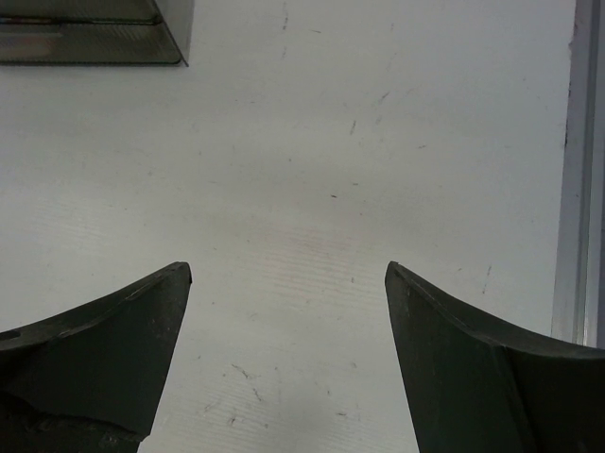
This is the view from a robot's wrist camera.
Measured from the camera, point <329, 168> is 32.7 centimetres away.
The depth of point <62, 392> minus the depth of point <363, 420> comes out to -20.5 centimetres.
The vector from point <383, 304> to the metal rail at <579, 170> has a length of 21.5 centimetres.
